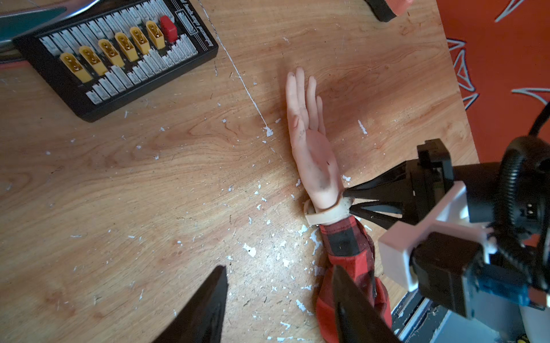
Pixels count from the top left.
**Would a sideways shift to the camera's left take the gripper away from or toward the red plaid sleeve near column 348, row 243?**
Away from

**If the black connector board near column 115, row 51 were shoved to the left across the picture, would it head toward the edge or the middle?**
The edge

